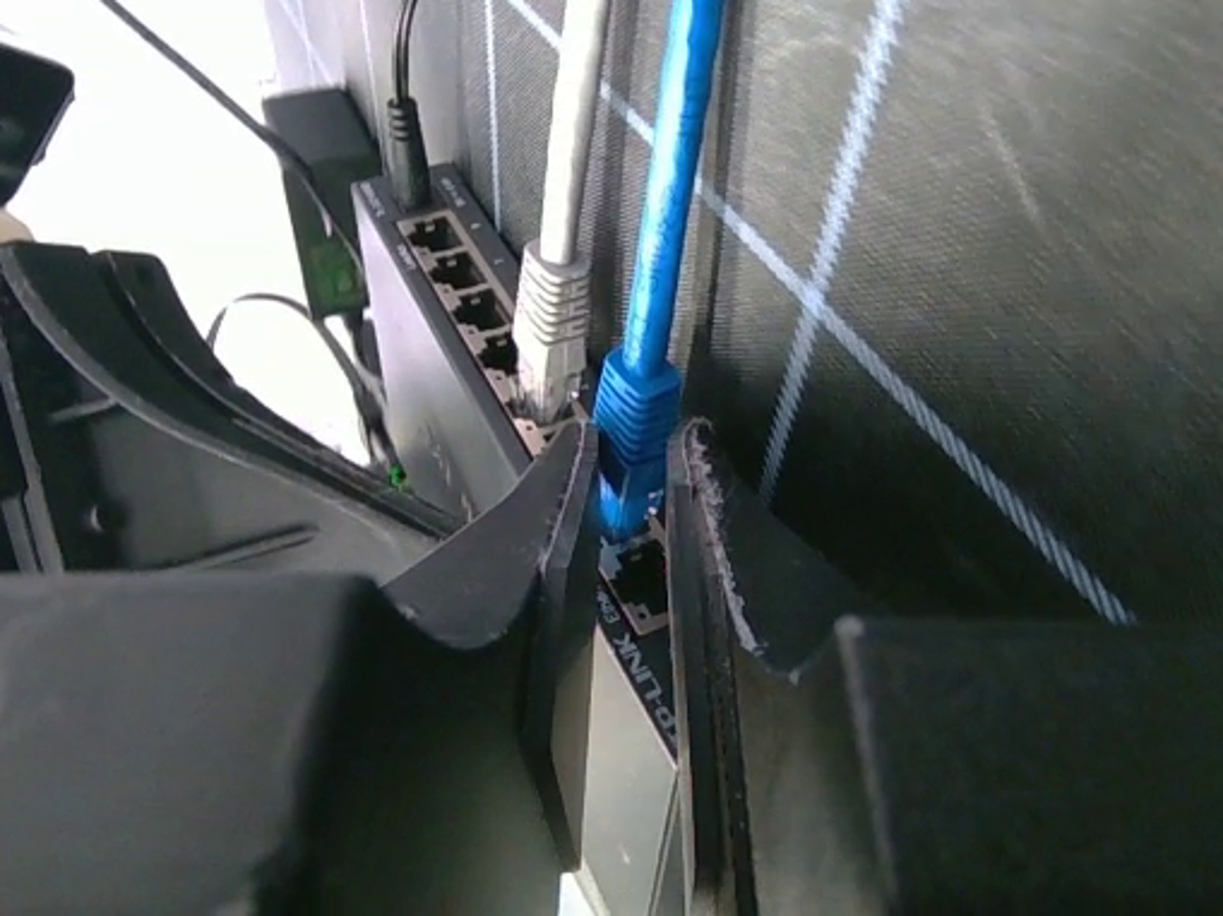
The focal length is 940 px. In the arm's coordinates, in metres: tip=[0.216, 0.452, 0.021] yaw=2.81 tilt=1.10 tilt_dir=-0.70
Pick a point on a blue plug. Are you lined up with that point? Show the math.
Blue plug: pixel (635, 412)
Where the gripper would land if lowered straight down: (634, 451)
Offset right in the image ≈ 0.002 m
Offset up in the image ≈ 0.010 m
Image right, in the arm's axes = (cos(yaw), sin(yaw)) = (cos(2.81), sin(2.81)) = (-0.946, 0.326)
Image up, in the arm's axes = (-sin(yaw), cos(yaw)) = (-0.326, -0.946)
Move = offset right × image right + offset up × image up = 0.002 × (-0.946, 0.326) + 0.010 × (-0.326, -0.946) = (-0.005, -0.009) m
New position = tip + move = (0.216, 0.452) + (-0.005, -0.009) = (0.211, 0.443) m
Length of the move = √((-0.005)² + (-0.009)²) = 0.010 m
Lined up (within 0.02 m)? 0.010 < 0.02, so yes
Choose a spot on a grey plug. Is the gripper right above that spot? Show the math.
Grey plug: pixel (553, 320)
Where the gripper would land if lowered straight down: (634, 451)
Offset right in the image ≈ -0.025 m
Offset up in the image ≈ 0.012 m
Image right, in the arm's axes = (cos(yaw), sin(yaw)) = (cos(2.81), sin(2.81)) = (-0.946, 0.326)
Image up, in the arm's axes = (-sin(yaw), cos(yaw)) = (-0.326, -0.946)
Move = offset right × image right + offset up × image up = -0.025 × (-0.946, 0.326) + 0.012 × (-0.326, -0.946) = (0.020, -0.020) m
New position = tip + move = (0.216, 0.452) + (0.020, -0.020) = (0.236, 0.432) m
Length of the move = √(0.020² + (-0.020)²) = 0.028 m
Lined up (within 0.02 m)? 0.028 ≥ 0.02, so no
